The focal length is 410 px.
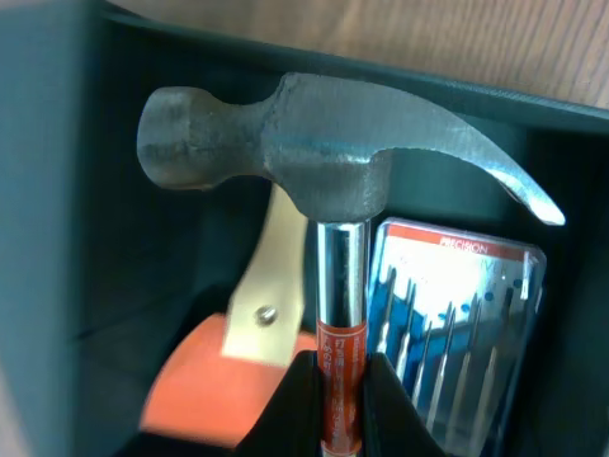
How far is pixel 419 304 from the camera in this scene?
7.36 inches

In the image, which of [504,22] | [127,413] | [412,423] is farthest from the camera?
[127,413]

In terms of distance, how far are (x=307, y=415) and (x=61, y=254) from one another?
12.8 centimetres

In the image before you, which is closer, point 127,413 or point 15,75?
point 127,413

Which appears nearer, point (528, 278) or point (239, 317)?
point (528, 278)

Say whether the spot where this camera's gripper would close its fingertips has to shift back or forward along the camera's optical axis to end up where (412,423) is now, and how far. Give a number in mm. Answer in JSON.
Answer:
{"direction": "back", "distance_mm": 34}

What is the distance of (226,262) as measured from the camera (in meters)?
0.224

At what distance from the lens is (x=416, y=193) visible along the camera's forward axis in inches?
7.19

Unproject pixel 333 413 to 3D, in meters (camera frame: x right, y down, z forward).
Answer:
(0.006, 0.037, 0.083)

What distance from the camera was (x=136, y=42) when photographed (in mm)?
148

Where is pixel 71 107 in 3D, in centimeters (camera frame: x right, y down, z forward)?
(-7.6, -4.0, 14.3)

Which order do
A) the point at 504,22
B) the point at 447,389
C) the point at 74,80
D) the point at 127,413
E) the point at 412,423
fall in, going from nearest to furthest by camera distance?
1. the point at 412,423
2. the point at 74,80
3. the point at 504,22
4. the point at 447,389
5. the point at 127,413

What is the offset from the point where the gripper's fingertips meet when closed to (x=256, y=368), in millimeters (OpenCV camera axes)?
(-32, 34, 108)

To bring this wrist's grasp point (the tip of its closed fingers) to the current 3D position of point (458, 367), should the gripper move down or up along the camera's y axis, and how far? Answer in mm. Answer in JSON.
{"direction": "down", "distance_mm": 30}

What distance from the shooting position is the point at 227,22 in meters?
0.210

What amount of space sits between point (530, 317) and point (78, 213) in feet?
0.604

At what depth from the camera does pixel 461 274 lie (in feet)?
0.588

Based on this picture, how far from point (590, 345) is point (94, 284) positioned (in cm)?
18.4

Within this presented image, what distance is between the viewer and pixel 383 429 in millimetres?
60

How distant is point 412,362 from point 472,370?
27mm

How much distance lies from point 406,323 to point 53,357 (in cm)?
14.5

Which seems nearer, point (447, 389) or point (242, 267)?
point (447, 389)

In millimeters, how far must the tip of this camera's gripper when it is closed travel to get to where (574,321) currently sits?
108

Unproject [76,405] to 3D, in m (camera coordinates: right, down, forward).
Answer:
(-0.092, 0.072, 0.176)

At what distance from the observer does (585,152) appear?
156 mm

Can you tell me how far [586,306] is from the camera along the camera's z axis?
0.458 feet

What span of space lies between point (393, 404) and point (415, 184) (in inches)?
5.13
